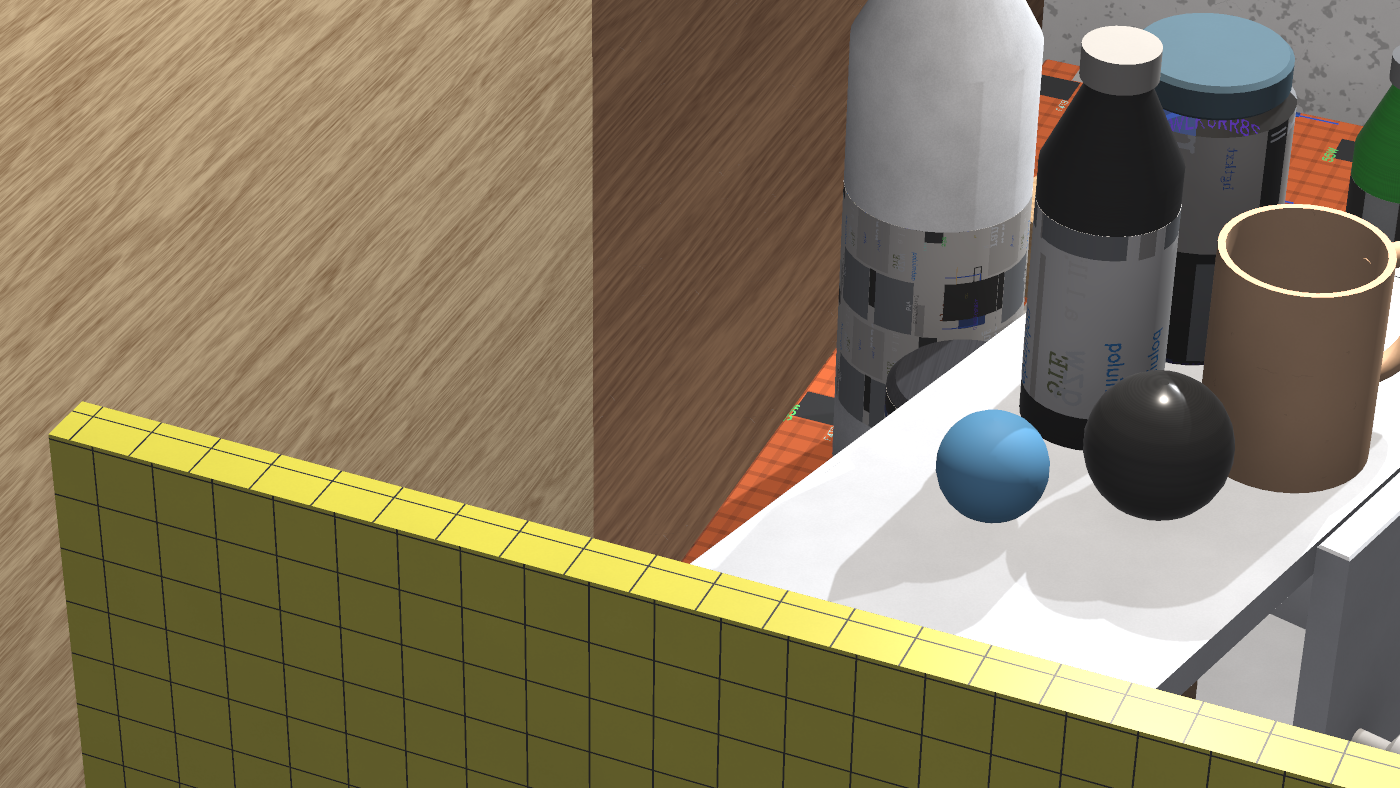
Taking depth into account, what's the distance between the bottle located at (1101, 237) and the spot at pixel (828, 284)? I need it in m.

2.15 m

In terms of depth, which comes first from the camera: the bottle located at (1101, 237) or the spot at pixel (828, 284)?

The bottle located at (1101, 237)

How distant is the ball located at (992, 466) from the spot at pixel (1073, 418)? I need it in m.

0.07 m

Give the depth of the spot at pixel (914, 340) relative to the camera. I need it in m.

1.68 m

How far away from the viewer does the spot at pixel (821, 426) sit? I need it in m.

1.79 m

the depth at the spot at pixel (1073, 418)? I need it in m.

1.40 m

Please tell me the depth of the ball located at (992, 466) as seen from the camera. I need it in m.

1.34 m

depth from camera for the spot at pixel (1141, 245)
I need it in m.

1.35 m

